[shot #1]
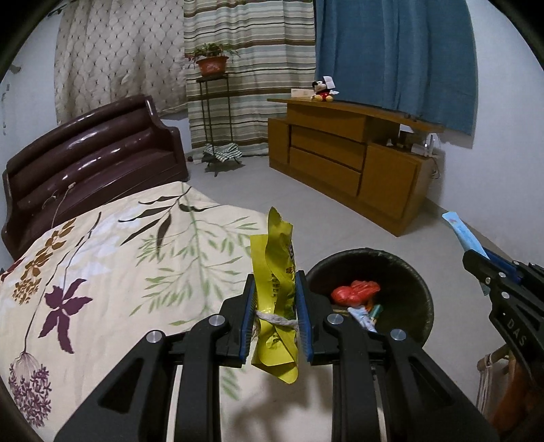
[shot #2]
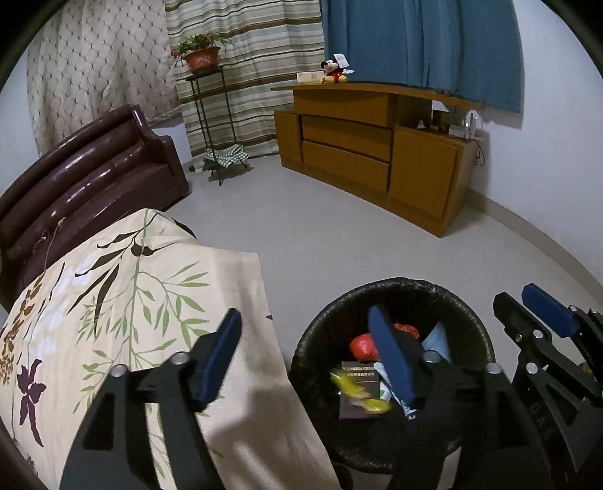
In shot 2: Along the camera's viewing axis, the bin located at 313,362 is 262 mm out.
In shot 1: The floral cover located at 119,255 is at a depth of 241 mm.
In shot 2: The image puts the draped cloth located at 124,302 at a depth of 177 mm.
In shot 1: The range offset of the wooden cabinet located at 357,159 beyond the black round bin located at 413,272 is 830 mm.
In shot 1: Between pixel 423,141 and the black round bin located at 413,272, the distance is 1320 mm.
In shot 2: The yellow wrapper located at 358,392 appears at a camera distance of 268 mm.
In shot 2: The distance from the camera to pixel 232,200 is 1529 mm.
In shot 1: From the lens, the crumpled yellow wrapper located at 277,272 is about 105 mm away.
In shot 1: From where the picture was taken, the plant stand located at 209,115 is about 1721 mm away.
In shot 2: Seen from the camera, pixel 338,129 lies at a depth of 1160 mm.
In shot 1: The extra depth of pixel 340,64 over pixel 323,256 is 271 mm.
